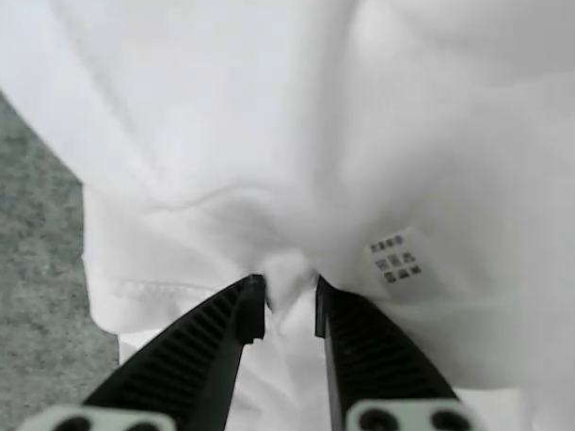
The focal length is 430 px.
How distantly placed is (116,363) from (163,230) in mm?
54

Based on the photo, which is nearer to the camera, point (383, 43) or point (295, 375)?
point (383, 43)

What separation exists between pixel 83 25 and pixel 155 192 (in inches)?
1.66

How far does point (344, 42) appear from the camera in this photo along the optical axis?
96 mm

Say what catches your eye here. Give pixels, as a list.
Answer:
- small sewn label (395,260)

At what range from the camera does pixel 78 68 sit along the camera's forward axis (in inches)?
3.96

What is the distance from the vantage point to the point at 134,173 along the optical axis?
0.111 metres

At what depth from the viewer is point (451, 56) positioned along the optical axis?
9.9 cm

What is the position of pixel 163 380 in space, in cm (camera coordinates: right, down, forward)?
(-2.5, 3.3, 8.6)

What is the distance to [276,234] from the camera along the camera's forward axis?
0.388ft

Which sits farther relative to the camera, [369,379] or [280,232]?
[280,232]

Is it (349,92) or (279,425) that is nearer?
(349,92)

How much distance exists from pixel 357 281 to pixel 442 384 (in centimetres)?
4.2

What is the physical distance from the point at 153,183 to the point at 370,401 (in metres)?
0.074

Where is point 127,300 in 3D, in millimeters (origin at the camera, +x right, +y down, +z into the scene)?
(-47, 25, 126)

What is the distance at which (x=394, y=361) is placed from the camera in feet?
0.303

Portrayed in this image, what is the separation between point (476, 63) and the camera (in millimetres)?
99

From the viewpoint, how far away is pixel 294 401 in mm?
140
